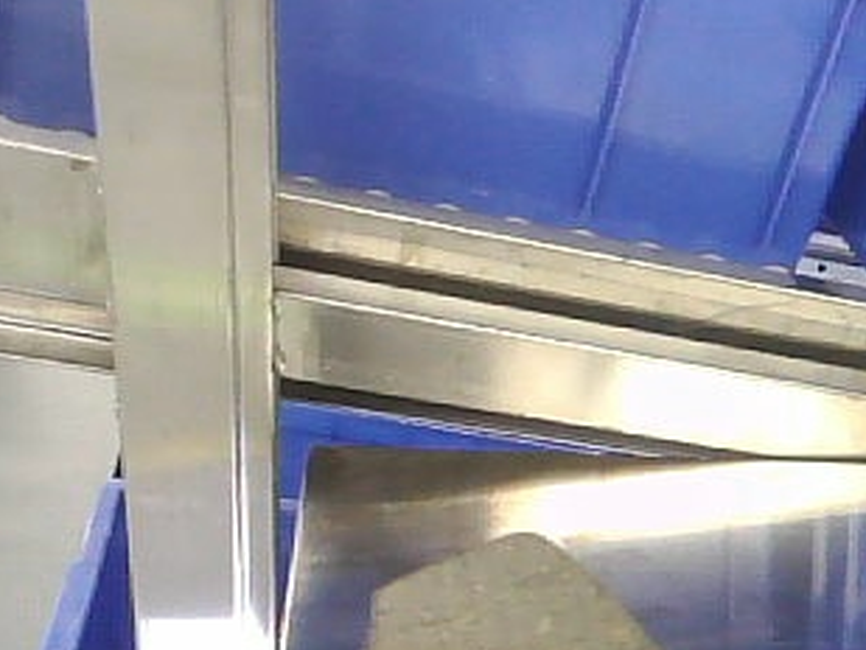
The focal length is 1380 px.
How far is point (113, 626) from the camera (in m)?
0.979
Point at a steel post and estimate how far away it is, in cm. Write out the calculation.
Pixel: (180, 278)
Edge pixels: (116, 378), (275, 374)
Size in pixels = √((275 - 116)² + (378 - 374)²) = 159 px
True size ≈ 6.4 cm
Depth = focal length · true size / size in pixels = 1380 · 6.4 / 159 = 55.5 cm
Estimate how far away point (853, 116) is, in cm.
71.0
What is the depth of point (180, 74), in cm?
51.9
